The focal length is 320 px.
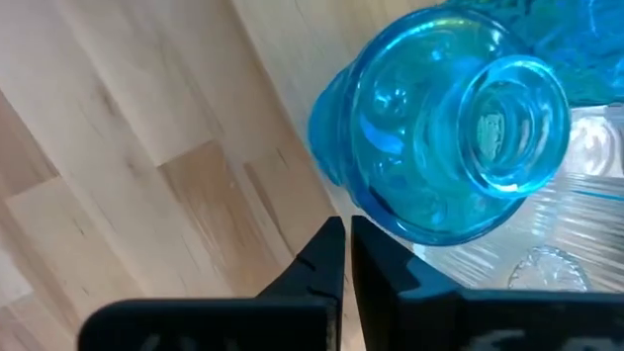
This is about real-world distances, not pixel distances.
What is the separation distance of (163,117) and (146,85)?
0.02m

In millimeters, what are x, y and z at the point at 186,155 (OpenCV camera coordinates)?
(-74, -12, 190)

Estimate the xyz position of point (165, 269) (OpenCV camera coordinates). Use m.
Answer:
(-0.088, 0.057, 0.194)

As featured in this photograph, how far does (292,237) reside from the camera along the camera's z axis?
212mm

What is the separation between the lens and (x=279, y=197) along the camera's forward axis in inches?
8.14

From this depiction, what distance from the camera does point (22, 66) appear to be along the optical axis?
16.5 centimetres

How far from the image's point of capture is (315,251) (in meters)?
0.08

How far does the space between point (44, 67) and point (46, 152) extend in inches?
1.74

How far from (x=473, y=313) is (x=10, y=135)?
221 millimetres

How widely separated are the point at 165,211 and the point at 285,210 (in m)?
0.07

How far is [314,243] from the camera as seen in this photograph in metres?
0.08

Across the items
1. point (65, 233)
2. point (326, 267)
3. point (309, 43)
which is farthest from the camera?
point (65, 233)

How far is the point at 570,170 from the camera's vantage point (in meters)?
0.21

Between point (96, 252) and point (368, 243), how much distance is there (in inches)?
6.80

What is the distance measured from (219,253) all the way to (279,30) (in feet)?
0.44

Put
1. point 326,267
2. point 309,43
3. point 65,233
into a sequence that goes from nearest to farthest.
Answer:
point 326,267, point 309,43, point 65,233

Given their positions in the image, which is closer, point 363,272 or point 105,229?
point 363,272

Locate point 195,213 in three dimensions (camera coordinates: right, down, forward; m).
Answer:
(-0.070, 0.023, 0.195)

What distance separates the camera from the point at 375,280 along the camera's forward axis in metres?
0.07

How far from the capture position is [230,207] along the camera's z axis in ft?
0.66

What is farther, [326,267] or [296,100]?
[296,100]

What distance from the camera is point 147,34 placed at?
6.98 inches

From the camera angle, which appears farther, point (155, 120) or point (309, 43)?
point (155, 120)
